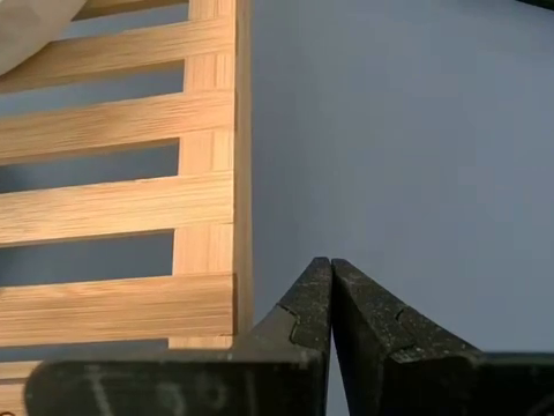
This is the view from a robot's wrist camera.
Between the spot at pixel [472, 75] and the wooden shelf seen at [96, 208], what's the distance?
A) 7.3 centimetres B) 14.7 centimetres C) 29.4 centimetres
C)
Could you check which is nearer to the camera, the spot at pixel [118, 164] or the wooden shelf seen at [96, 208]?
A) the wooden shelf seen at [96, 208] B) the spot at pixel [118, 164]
A)
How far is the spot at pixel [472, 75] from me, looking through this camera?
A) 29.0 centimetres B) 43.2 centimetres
A)
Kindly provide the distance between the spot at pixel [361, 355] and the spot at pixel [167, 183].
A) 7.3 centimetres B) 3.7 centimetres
A)
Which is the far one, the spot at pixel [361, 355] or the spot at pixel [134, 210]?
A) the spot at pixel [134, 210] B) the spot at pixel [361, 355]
A)
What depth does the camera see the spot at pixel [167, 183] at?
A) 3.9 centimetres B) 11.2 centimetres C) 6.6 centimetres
B)
